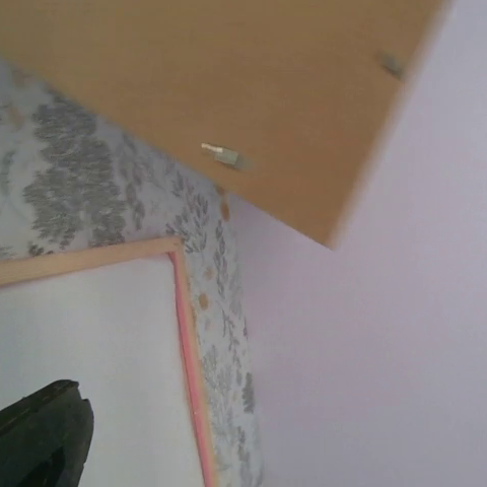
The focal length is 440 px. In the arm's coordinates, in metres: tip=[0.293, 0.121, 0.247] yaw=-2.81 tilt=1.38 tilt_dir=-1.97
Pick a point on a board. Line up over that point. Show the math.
Board: pixel (81, 319)
Spot straight below the gripper: left of the image
Gap right in the image: about 0.177 m
Gap up in the image: about 0.069 m
Image right, in the arm's axes = (cos(yaw), sin(yaw)) = (cos(-2.81), sin(-2.81)) = (-0.946, -0.326)
Image up, in the arm's axes = (-sin(yaw), cos(yaw)) = (0.326, -0.946)
Move = gap right * image right + gap up * image up = 0.177 * (-0.946, -0.326) + 0.069 * (0.326, -0.946) = (-0.145, -0.123) m
Goal = tip + move = (0.293, 0.121) + (-0.145, -0.123) = (0.148, -0.002) m
Length of the move = sqrt((-0.145)^2 + (-0.123)^2) = 0.190 m
Already lined up (within 0.02 m)? 0.190 >= 0.02, so no
